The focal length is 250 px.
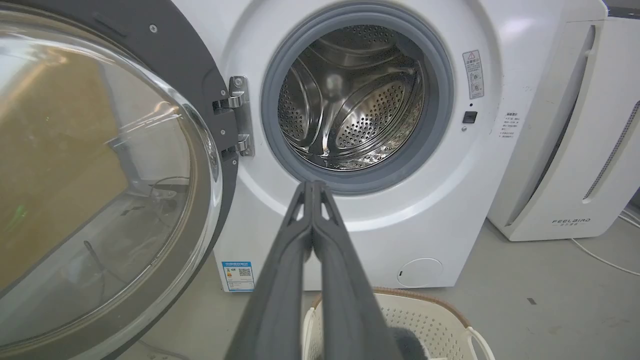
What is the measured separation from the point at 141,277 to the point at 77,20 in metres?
0.287

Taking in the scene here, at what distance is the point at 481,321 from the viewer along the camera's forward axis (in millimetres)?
583

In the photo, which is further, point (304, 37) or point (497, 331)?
point (497, 331)

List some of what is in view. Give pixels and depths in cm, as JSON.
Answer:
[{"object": "white washing machine", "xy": [380, 230], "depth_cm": 53.4}, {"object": "washing machine door", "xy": [200, 90], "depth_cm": 31.8}, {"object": "cream laundry basket", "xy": [430, 309], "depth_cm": 47.8}]

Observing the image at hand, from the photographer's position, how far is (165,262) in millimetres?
317

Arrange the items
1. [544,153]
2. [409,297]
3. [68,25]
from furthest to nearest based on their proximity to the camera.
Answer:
[544,153] → [409,297] → [68,25]

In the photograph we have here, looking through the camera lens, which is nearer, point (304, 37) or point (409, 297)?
point (304, 37)

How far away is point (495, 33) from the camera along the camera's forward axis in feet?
1.173

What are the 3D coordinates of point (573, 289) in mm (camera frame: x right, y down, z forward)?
(740, 332, 650)

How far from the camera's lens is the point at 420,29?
36.8 cm

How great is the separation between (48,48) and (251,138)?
0.282 metres

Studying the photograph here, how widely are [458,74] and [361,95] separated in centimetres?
39.5

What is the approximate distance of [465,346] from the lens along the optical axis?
413 millimetres

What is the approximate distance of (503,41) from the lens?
0.362 m

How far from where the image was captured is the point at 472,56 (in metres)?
0.388

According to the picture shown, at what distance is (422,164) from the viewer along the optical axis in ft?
1.580

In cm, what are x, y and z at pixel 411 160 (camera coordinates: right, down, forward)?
(18.7, -2.7, 47.6)

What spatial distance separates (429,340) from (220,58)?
0.653m
